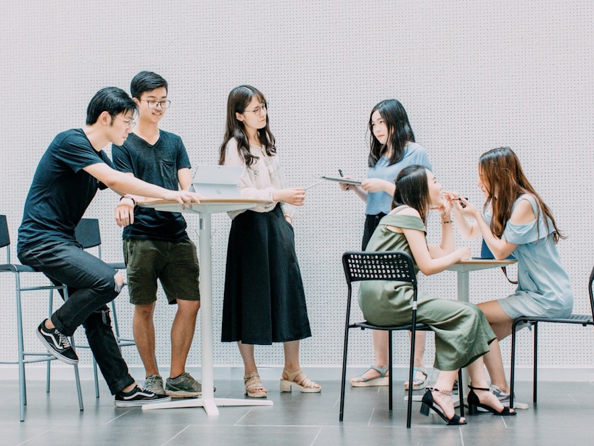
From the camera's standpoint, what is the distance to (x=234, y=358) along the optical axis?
4486 mm

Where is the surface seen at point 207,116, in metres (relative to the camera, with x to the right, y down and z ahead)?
(-0.57, -0.67, 4.54)

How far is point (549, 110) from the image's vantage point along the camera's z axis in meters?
4.29

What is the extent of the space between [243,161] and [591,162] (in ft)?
6.86

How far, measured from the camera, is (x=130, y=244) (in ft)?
12.0

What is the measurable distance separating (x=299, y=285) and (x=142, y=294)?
804 millimetres

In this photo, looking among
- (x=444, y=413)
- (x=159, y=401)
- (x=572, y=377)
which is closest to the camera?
(x=444, y=413)

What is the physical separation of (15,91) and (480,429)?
3553 mm

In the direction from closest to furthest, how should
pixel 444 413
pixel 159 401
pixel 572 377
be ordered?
pixel 444 413 < pixel 159 401 < pixel 572 377

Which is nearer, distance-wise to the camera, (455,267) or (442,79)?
(455,267)

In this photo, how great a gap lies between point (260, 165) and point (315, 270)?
1.01 meters

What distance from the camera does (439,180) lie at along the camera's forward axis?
4376 millimetres

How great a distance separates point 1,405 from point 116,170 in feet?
4.78

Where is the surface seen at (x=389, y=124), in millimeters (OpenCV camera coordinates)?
(499, -530, 3910)

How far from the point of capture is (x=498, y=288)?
4.33 m

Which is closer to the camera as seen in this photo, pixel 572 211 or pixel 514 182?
pixel 514 182

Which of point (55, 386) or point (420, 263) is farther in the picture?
point (55, 386)

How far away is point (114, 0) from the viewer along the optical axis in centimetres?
462

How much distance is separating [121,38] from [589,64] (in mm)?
2885

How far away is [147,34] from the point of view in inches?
181

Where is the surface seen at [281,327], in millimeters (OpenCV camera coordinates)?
(-79, 528, 3655)

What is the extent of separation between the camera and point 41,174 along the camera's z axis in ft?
10.7

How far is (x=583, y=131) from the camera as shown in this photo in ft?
14.0
